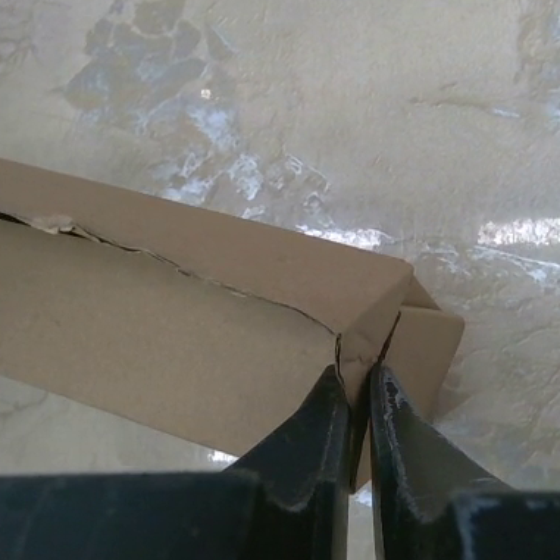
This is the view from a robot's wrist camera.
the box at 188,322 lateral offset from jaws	4.7 centimetres left
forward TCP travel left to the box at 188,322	1.6 centimetres
